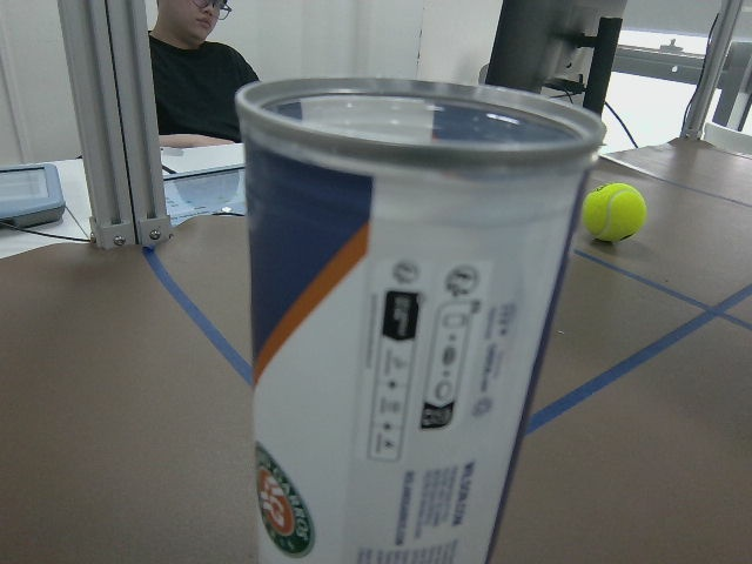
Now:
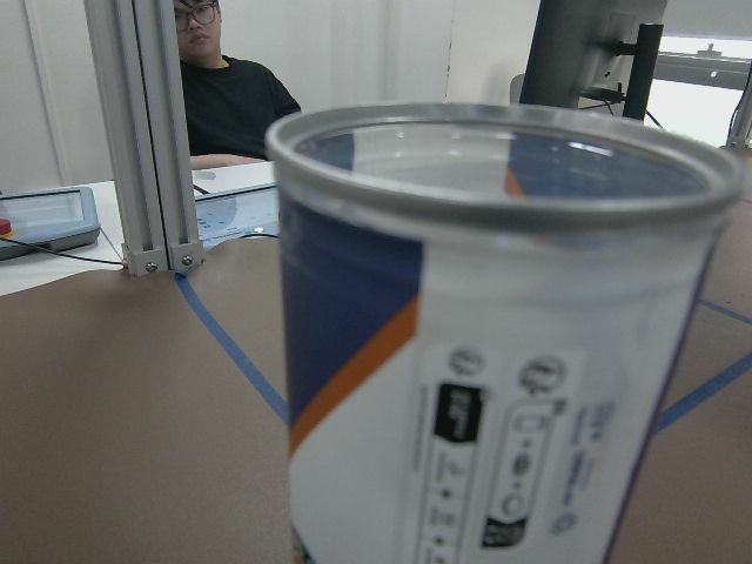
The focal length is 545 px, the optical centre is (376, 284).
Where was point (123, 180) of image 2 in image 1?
[91, 153]
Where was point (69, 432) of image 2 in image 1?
[40, 392]
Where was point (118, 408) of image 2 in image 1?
[87, 370]
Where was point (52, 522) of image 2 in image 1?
[25, 471]
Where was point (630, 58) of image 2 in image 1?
[591, 50]
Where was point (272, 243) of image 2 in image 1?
[239, 221]
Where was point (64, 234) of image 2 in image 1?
[28, 210]
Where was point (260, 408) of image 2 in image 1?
[225, 371]
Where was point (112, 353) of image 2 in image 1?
[81, 320]
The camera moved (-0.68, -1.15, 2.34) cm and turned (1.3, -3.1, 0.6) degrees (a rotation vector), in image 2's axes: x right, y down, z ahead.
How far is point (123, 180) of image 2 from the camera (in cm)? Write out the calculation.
Match in image 1: (91, 153)
Lens distortion: small
Without the rotation = (91, 153) rotated by (-1.3, 3.1, -0.6) degrees = (128, 172)
Shift in y = 172 − 180 = -8 px, too small to triangulate
Estimated depth ≈ 46.2 cm
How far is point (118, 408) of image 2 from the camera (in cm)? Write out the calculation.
Match in image 1: (87, 370)
Lens distortion: small
Without the rotation = (87, 370) rotated by (-1.3, 3.1, -0.6) degrees = (124, 383)
Shift in y = 383 − 408 = -25 px
Pixels from centre = 383 − 284 = 99 px
Depth = (focal length × move down − pixels from centre × move ahead) / shift = (545 × (-1.15) − 99 × 2.34) / (-25) = (-626.75 − 231.66) / (-25) = -858.41 / (-25) = 34.3 cm
